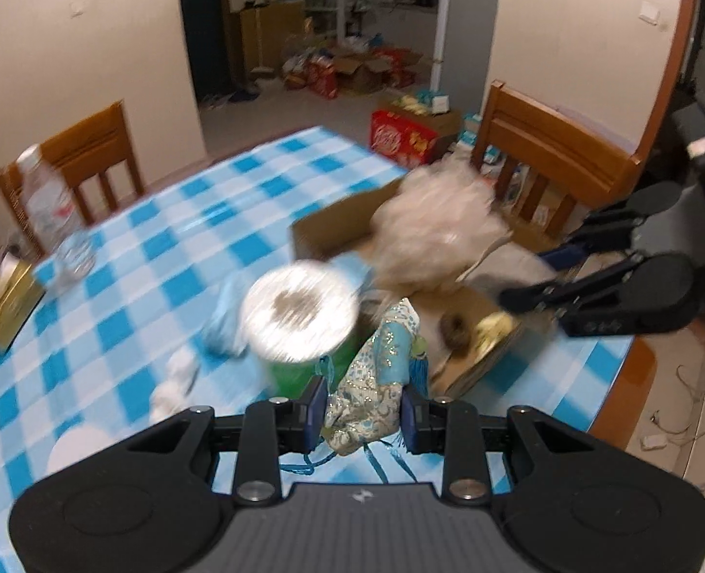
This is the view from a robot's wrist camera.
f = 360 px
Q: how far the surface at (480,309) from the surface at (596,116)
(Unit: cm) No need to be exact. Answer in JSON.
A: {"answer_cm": 155}
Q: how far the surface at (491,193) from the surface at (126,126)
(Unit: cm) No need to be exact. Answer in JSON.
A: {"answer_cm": 87}
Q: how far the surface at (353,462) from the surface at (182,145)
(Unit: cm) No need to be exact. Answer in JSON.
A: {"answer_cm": 221}
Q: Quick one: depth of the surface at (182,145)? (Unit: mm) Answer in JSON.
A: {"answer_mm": 1944}
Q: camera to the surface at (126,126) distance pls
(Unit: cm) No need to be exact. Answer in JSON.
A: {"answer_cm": 73}
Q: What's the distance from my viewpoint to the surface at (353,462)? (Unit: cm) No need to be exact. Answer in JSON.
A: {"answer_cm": 31}
